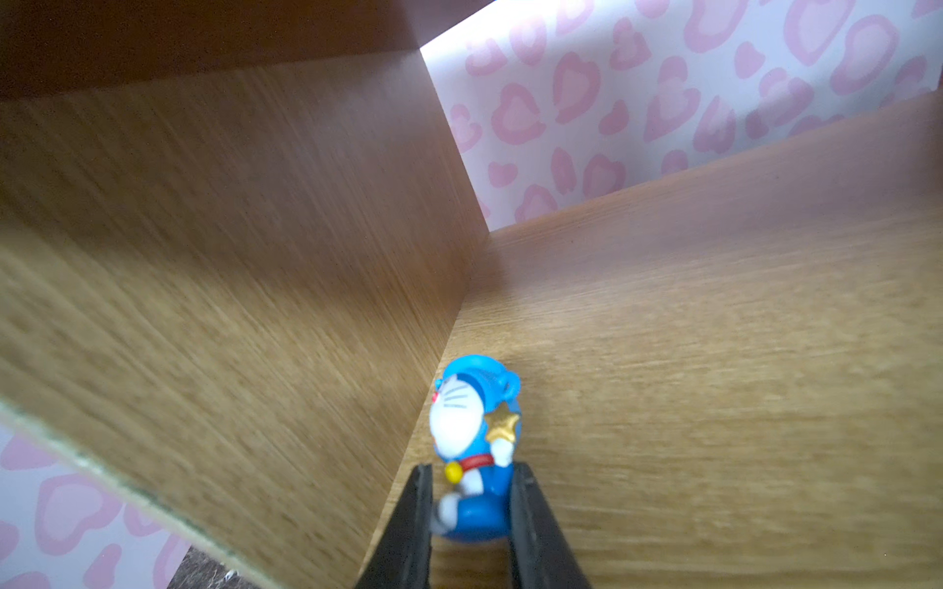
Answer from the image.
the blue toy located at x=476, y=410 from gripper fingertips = 20 mm
